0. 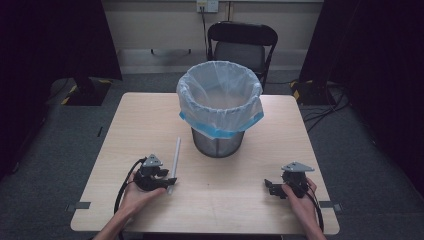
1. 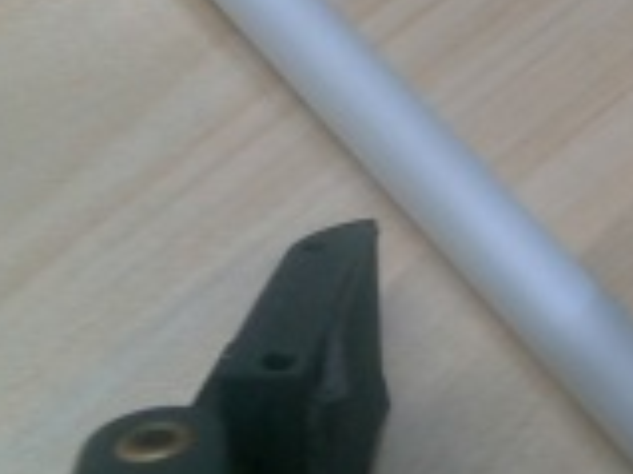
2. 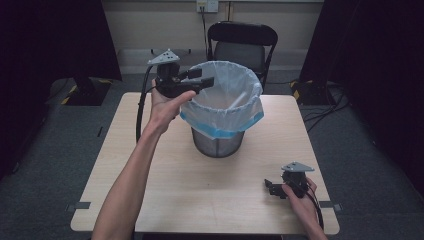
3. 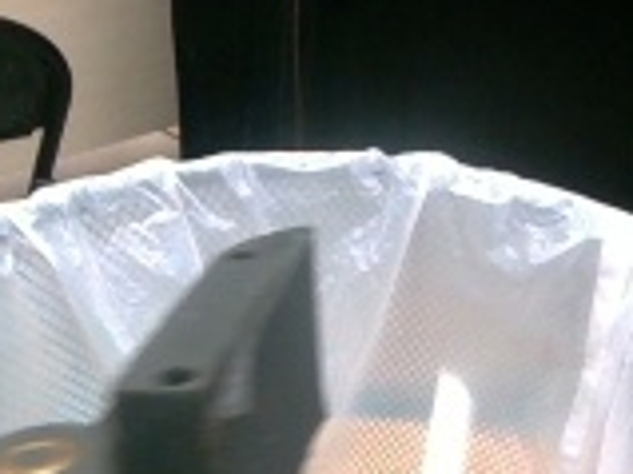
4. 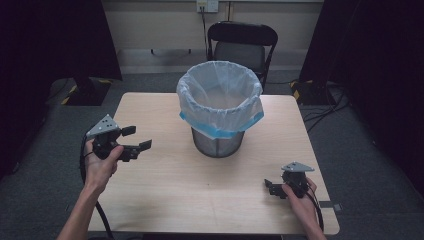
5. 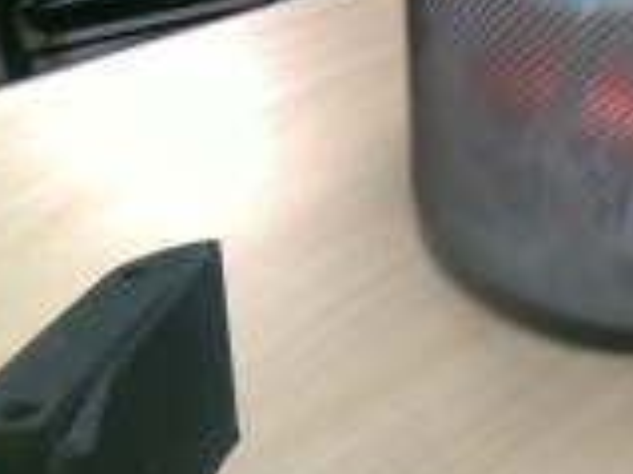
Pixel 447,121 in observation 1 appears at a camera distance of 5.1 inches.
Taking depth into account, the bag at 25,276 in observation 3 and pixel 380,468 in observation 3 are 5.5 inches apart.
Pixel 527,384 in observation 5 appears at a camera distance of 12.9 inches.
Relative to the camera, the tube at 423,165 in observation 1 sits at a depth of 4.8 inches.
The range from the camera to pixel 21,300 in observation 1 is 4.7 inches.
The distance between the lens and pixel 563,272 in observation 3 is 10.2 inches.
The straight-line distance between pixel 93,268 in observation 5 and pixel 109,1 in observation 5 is 31.5 inches.
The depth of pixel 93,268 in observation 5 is 15.2 inches.
